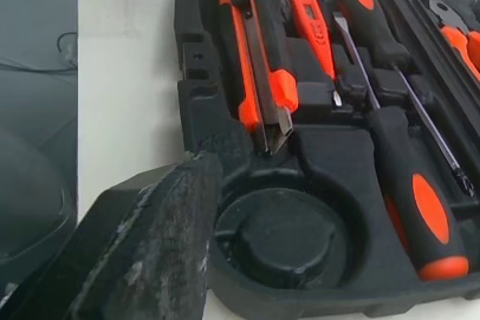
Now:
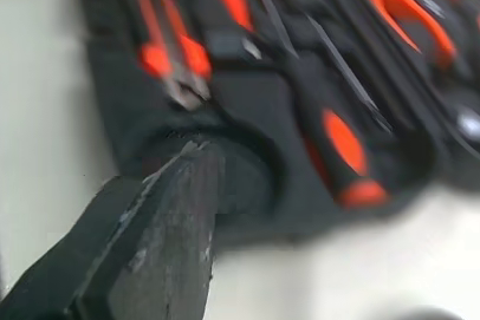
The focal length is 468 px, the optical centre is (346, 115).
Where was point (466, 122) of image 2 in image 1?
out of view
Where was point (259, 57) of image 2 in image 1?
[340, 104]
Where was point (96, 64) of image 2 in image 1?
[187, 107]
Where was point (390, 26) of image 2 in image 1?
[479, 82]
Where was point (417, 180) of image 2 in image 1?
out of view
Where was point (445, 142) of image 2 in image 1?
out of view
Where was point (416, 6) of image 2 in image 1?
out of view
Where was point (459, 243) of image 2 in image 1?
out of view
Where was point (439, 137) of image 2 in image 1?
out of view
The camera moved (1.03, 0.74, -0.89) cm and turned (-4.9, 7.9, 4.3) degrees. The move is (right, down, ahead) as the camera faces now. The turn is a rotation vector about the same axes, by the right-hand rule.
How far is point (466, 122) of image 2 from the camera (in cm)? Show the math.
In image 1: out of view, so can't triangulate
Depth by eye: about 25.6 cm
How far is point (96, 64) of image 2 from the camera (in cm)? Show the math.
In image 1: (187, 107)
Lens distortion: small
Without the rotation = (187, 107) rotated by (4.9, -7.9, -4.3) degrees = (108, 80)
Shift in y = 80 - 64 = 16 px
Pixels from centre = 80 - 115 = -35 px
Depth = (focal length * move down - pixels from centre * move ahead) / shift = (468 * 0.74 - (-35) * (-0.89)) / 16 = (346.32 - 31.15) / 16 = 315.17 / 16 = 19.7 cm
